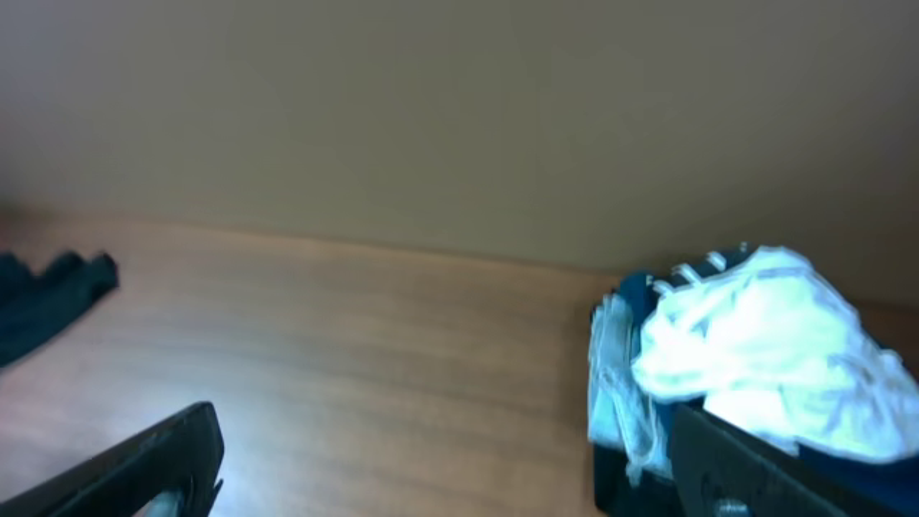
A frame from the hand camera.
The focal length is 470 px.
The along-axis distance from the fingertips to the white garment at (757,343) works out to 0.26 m.
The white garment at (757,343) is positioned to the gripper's right.
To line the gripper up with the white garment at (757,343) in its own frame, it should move 0.26 m to the right and 0.16 m down.
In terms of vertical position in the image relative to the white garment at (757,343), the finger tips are further down.
